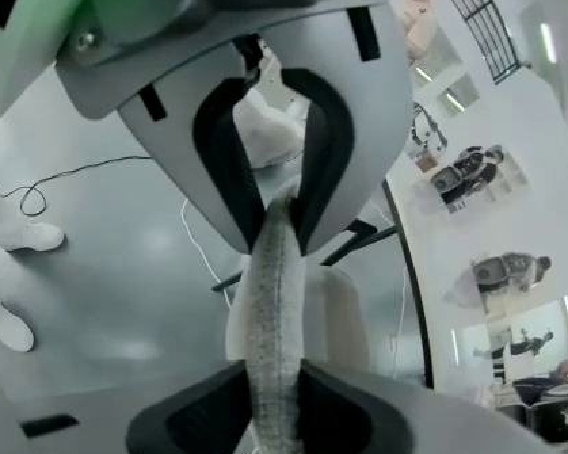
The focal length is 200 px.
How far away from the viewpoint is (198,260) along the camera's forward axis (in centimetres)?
84.3

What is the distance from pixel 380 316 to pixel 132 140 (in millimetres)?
2008

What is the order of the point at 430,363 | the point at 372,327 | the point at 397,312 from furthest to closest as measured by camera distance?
the point at 397,312 → the point at 372,327 → the point at 430,363

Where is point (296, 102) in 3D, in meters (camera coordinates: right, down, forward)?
(0.154, -1.524, 2.355)

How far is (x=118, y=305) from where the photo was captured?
58.5 centimetres

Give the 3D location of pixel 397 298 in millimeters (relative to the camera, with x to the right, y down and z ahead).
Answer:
(1006, 603, 1592)

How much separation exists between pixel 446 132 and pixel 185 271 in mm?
5024

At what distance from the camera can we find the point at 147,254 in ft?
2.417

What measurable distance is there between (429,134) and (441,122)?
0.814m

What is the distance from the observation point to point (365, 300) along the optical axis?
137.2 cm

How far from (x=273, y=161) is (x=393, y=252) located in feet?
4.796

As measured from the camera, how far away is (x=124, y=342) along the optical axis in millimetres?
533

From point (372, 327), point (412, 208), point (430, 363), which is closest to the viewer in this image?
point (430, 363)

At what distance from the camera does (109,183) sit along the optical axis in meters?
0.782

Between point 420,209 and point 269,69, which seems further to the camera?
point 269,69

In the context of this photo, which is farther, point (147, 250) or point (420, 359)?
point (420, 359)

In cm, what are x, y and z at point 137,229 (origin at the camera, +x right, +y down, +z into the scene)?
(-62.4, -0.5, 76.2)

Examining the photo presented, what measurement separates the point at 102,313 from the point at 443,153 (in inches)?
197.23

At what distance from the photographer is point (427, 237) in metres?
0.405

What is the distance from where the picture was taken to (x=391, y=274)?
1697mm

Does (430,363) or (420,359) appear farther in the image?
(420,359)

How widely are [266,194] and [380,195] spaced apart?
1.656 m

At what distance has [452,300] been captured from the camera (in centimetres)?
35.3
